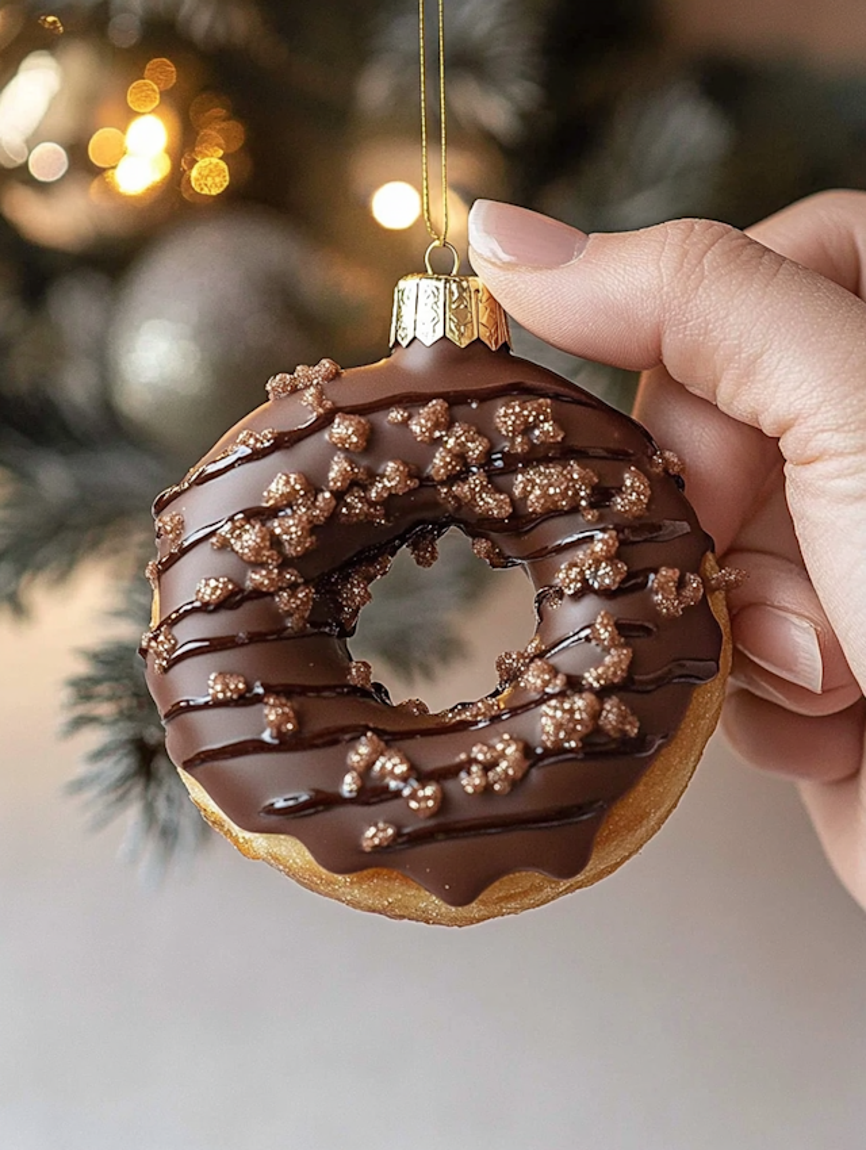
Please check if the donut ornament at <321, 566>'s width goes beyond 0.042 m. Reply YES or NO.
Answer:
YES
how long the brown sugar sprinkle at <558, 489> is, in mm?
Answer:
10 mm
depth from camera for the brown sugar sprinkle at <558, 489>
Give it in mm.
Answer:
221 mm
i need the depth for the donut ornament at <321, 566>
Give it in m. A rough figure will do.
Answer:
0.23 m
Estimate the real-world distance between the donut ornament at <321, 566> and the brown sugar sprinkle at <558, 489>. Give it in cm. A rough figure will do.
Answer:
3 cm
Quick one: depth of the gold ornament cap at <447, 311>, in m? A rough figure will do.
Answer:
0.23 m
